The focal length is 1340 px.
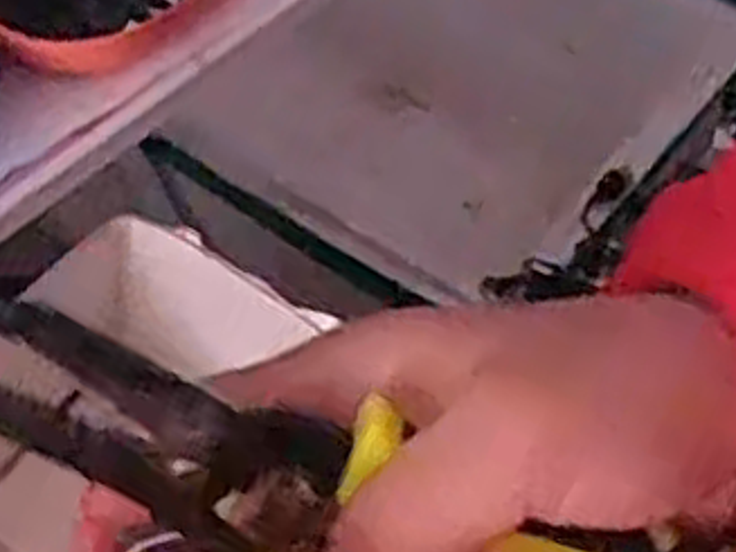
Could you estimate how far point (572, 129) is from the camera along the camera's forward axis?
1098 millimetres

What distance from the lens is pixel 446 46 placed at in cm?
108.7

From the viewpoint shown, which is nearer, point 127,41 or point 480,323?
point 480,323

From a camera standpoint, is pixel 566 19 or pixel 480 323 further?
pixel 566 19

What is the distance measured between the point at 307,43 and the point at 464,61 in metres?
0.126

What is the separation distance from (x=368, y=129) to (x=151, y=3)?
0.618m

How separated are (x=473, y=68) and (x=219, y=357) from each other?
726 mm

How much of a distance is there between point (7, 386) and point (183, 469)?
3.5 cm

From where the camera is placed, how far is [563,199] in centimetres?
113.3

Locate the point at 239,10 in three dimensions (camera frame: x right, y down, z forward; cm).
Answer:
(-5.2, -10.6, 54.3)

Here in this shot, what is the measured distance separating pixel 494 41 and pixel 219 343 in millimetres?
718

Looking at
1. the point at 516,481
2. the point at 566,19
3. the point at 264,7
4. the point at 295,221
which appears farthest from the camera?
the point at 566,19

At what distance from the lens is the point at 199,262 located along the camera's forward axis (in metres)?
0.403

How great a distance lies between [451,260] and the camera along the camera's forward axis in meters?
1.151

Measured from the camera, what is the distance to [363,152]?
3.713ft

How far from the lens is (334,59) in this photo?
43.30 inches

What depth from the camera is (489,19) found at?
1069 mm

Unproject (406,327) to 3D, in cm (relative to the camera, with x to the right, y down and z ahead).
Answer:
(0.7, 1.0, 25.3)

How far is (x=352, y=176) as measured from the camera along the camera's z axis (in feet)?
3.741

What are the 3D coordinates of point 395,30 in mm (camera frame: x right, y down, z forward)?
(20, -192, 1085)

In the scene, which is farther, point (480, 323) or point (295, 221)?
point (295, 221)

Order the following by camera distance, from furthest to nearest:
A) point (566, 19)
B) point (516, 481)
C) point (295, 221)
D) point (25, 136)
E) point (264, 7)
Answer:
point (566, 19)
point (295, 221)
point (264, 7)
point (25, 136)
point (516, 481)

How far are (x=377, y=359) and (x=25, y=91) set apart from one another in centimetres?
29.0
